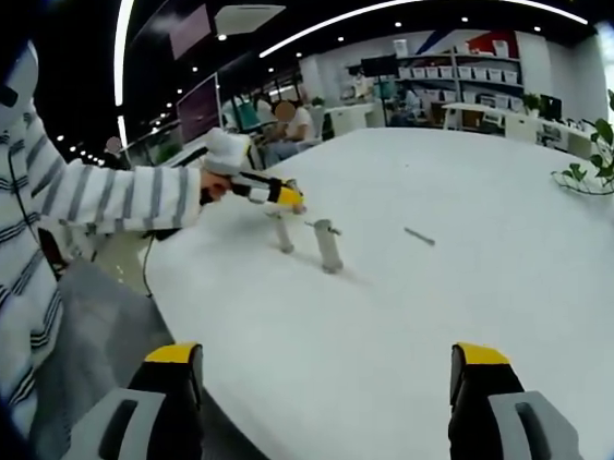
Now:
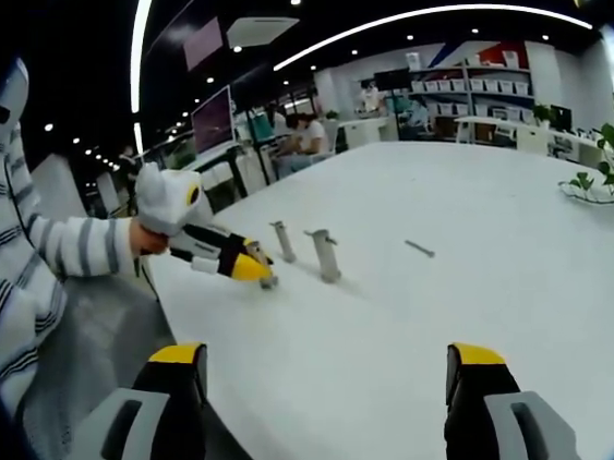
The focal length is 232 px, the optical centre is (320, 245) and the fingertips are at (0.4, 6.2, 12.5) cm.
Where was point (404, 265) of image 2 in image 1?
[404, 253]
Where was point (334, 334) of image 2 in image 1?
[339, 326]
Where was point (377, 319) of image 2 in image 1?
[382, 310]
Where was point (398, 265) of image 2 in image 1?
[398, 253]
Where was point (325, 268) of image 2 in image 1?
[327, 259]
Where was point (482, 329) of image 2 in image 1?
[481, 321]
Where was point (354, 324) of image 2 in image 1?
[359, 315]
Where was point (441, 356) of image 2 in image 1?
[443, 354]
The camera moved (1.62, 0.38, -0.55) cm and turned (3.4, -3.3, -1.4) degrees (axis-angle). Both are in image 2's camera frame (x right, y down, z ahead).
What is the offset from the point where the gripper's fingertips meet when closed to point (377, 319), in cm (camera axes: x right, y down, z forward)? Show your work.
Same point in image 1: (382, 310)
Lens distortion: small
Without the rotation = (382, 310) rotated by (-3.4, 3.3, 1.4) degrees = (396, 328)
Parallax in x = 396 − 377 = 19 px
Pixels from centre = 396 − 320 = 76 px
Depth = (focal length × move right − pixels from centre × move ahead) ÷ parallax = (232 × 1.62 − 76 × (-0.55)) ÷ 19 = (375.84 − (-41.8)) ÷ 19 = 417.64 ÷ 19 = 22.0 cm
Right of the camera ≈ 5.8 cm
Down from the camera ≈ 7.5 cm
Offset = (right, down, depth) − fingertips = (5.8, 7.5, 22.0) − (0.4, 6.2, 12.5) = (5.4, 1.3, 9.5) cm
Would closing now pinch that exact spot? no
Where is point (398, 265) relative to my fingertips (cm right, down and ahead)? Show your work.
Same point in image 1: (398, 253)
Lens distortion: small
Without the rotation = (398, 253) rotated by (-3.4, 3.3, 1.4) degrees = (413, 269)
Parallax in x = 413 − 398 = 15 px
Pixels from centre = 413 − 320 = 93 px
Depth = (focal length × move right − pixels from centre × move ahead) ÷ parallax = (232 × 1.62 − 93 × (-0.55)) ÷ 15 = (375.84 − (-51.15)) ÷ 15 = 426.99 ÷ 15 = 28.5 cm
Right of the camera ≈ 10.1 cm
Down from the camera ≈ 2.5 cm
Offset = (right, down, depth) − fingertips = (10.1, 2.5, 28.5) − (0.4, 6.2, 12.5) = (9.7, -3.7, 16.0) cm
Would closing now pinch that exact spot? no
